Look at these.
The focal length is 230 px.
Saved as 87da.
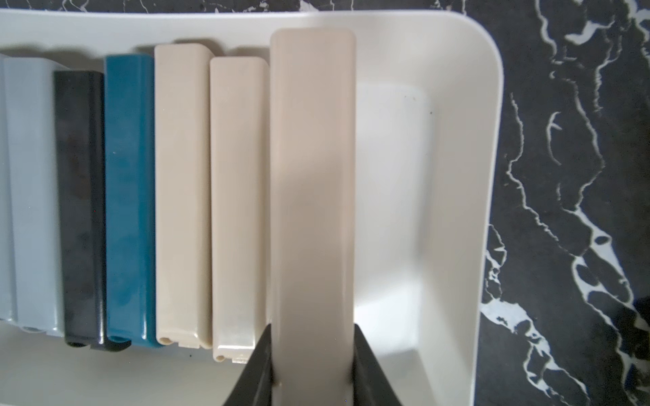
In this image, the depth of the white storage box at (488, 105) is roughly 0.090 m.
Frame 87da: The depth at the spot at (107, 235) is 0.110 m.
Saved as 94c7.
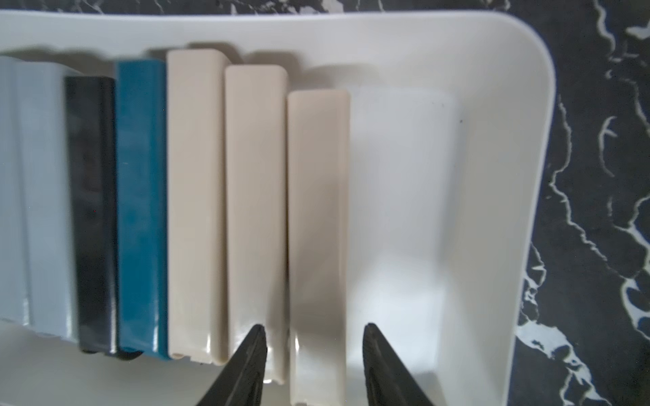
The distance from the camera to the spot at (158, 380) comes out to 0.128 m.
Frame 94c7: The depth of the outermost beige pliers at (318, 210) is 0.096 m.
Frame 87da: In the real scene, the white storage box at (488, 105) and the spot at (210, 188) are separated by 0.123 m, point to point.
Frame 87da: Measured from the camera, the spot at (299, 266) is 0.067 m away.
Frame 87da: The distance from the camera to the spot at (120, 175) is 0.108 m.
